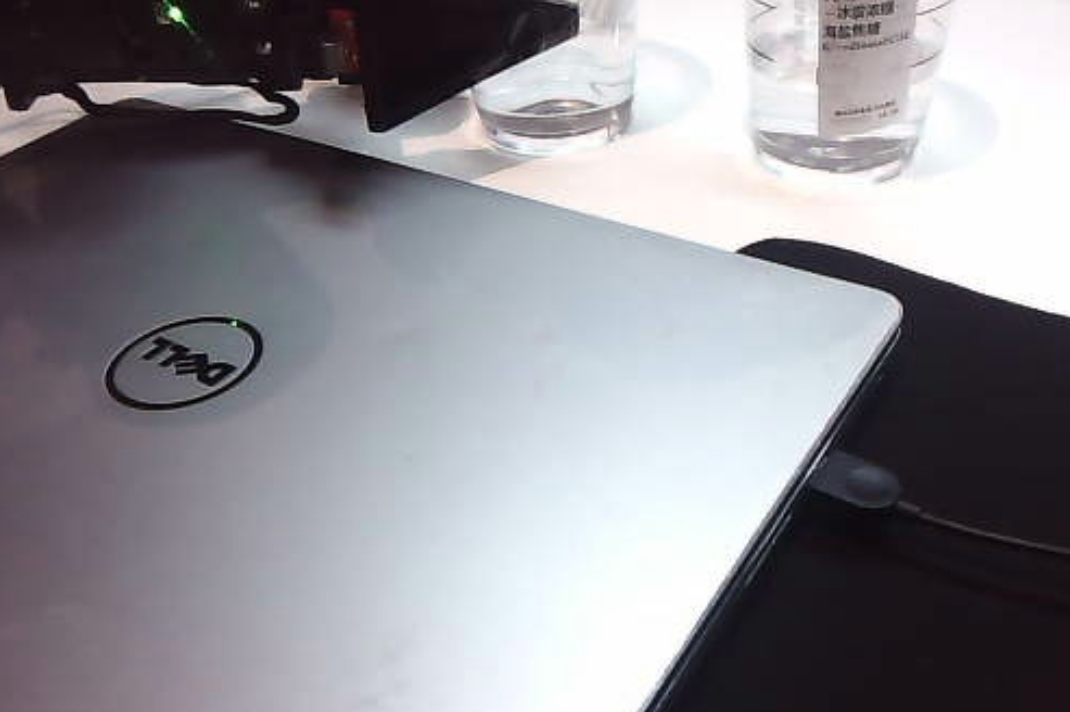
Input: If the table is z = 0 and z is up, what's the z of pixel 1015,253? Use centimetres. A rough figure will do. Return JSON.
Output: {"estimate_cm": 0}
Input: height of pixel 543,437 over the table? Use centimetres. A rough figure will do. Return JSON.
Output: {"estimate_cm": 2}
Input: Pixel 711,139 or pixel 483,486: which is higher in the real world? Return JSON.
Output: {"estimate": "pixel 483,486"}
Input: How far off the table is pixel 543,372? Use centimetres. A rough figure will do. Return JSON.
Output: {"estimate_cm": 2}
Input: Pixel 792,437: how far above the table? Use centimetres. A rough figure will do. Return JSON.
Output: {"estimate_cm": 2}
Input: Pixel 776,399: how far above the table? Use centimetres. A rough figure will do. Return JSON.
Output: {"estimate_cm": 2}
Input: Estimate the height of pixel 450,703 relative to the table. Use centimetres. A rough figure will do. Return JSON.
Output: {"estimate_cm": 2}
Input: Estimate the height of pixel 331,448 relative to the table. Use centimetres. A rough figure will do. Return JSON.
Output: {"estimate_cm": 2}
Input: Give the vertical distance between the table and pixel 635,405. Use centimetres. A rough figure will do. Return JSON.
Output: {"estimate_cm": 2}
